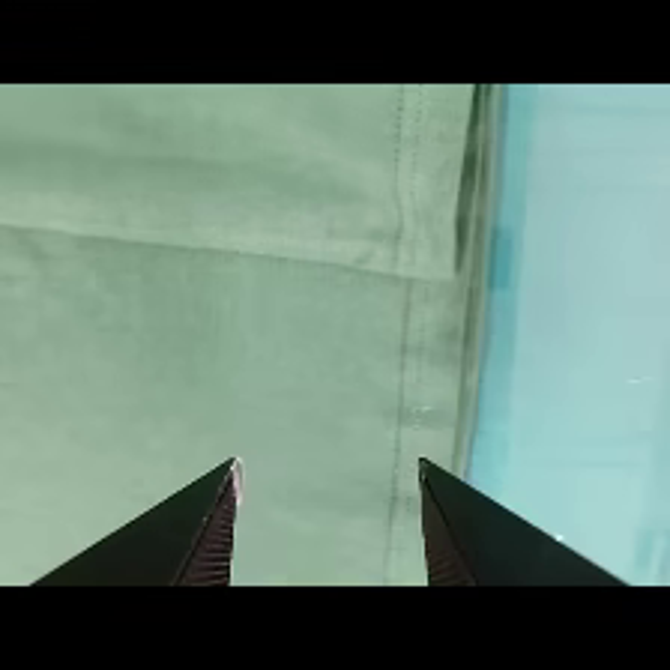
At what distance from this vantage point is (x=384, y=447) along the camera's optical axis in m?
0.286

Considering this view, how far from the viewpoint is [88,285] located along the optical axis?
0.895ft

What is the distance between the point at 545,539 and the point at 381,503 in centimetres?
17.8

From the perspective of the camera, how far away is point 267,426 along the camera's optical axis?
28.7cm

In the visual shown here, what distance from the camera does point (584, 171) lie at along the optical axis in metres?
0.243

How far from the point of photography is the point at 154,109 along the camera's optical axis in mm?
247

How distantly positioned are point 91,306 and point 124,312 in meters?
0.014

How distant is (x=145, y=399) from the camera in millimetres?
288

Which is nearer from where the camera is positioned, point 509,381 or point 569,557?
point 569,557

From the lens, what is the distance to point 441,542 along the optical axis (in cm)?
14.4

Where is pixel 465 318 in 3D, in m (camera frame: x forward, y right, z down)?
(0.265, 0.067, -0.021)

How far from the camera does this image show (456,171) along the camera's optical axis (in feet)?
0.810

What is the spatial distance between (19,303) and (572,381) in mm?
223

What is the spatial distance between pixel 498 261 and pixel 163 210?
0.419ft

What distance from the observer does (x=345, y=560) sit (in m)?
0.307

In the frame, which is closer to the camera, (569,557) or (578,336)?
(569,557)

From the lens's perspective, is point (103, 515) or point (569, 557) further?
point (103, 515)

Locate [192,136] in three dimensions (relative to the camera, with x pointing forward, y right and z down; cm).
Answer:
(24.9, -3.6, -8.6)

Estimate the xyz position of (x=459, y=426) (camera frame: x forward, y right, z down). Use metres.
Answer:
(0.280, 0.069, 0.022)

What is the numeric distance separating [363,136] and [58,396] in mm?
163

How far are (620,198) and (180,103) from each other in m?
0.161
